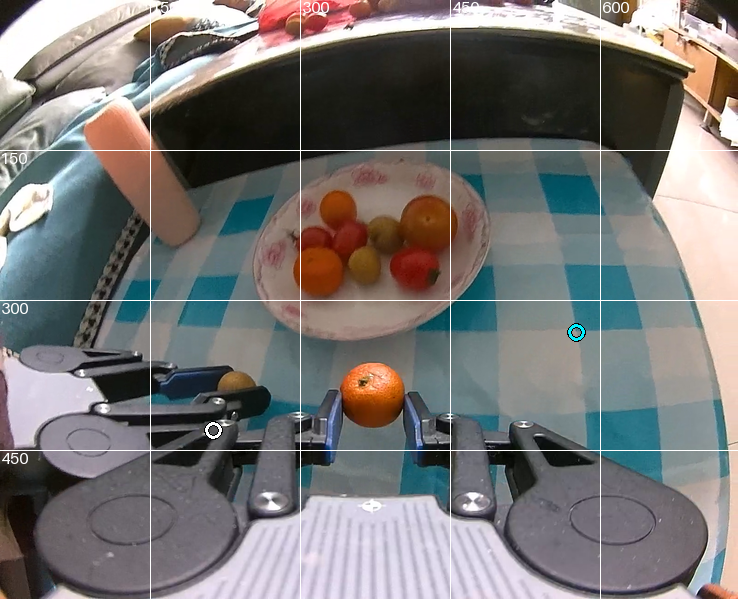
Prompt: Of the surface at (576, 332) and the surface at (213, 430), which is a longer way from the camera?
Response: The surface at (576, 332).

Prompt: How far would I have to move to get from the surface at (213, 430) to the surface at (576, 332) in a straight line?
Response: 0.218 m.

